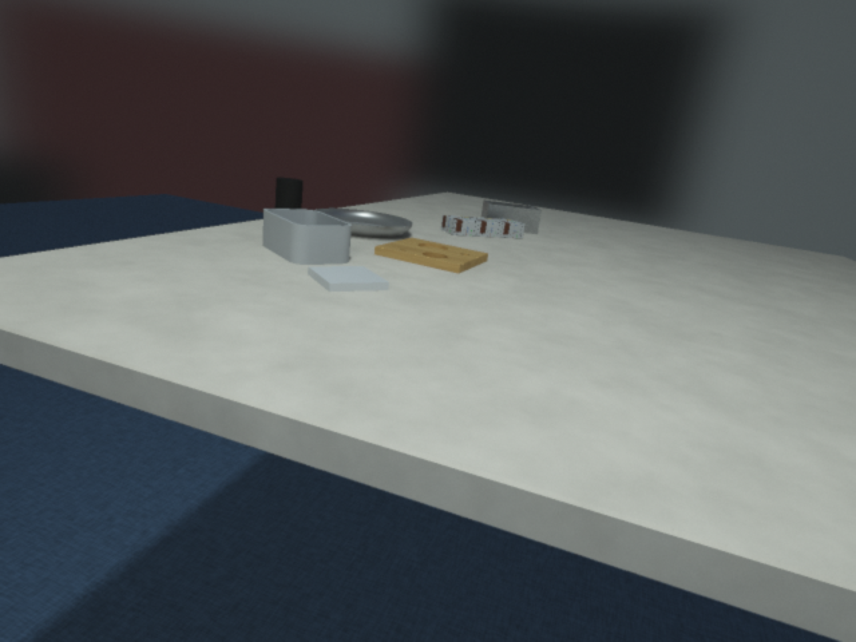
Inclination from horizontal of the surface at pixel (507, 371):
0°
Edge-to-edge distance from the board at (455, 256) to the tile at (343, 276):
10 cm
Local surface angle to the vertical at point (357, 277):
89°
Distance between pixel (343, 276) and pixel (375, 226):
26 cm
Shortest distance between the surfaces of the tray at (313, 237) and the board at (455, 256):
5 cm
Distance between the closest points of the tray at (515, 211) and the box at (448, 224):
4 cm
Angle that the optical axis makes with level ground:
18°
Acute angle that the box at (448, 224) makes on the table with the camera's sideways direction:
26°
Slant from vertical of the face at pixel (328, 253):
0°
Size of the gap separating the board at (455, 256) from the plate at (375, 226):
3 cm
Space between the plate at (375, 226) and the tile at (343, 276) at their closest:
21 cm
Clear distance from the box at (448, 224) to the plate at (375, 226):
9 cm
